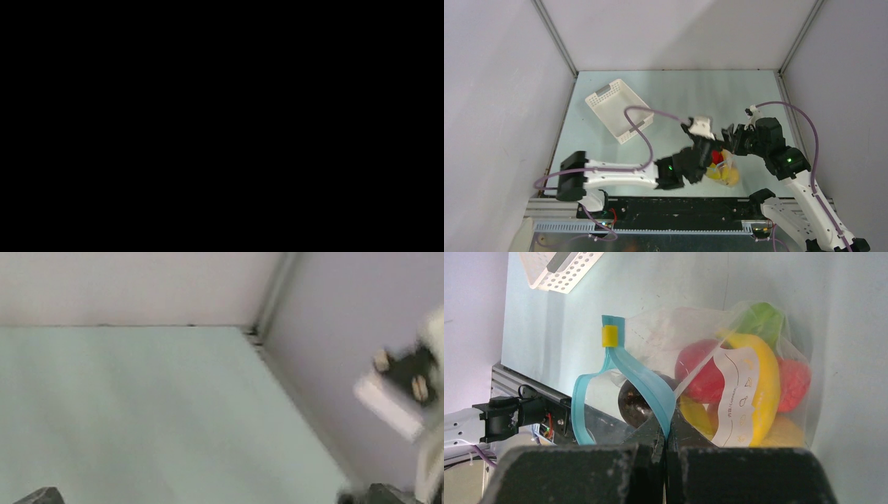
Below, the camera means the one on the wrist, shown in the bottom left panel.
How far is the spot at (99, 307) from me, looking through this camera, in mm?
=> Roughly 787mm.
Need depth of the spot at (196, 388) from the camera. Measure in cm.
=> I'd estimate 72.3cm.
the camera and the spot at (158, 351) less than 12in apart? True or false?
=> false
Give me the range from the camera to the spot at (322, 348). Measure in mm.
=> Somewhere near 830mm.
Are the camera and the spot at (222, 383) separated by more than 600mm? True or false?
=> true
